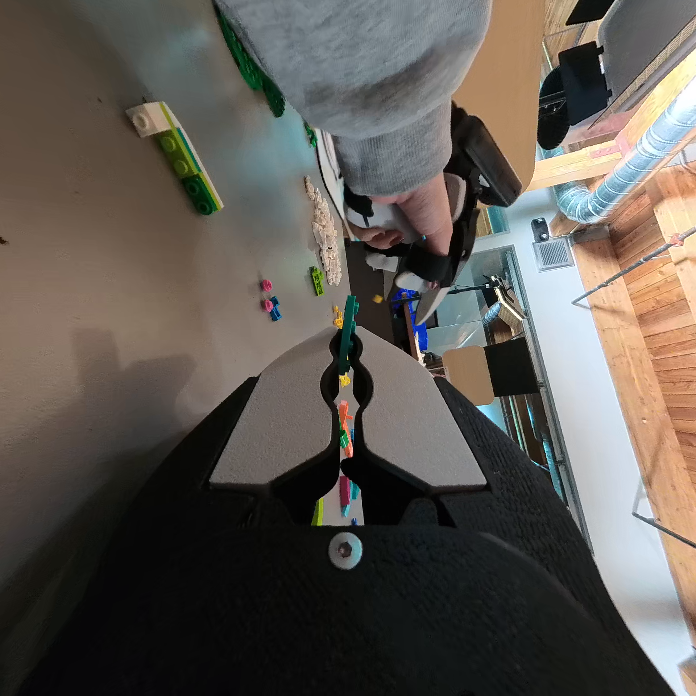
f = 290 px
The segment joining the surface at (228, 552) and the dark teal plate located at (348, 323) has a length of 8.3 centimeters.
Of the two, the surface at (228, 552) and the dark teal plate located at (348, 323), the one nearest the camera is the surface at (228, 552).
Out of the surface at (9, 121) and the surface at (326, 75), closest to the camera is the surface at (9, 121).
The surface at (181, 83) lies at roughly 13.8 centimeters from the camera.
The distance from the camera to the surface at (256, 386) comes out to 9.1 centimeters.
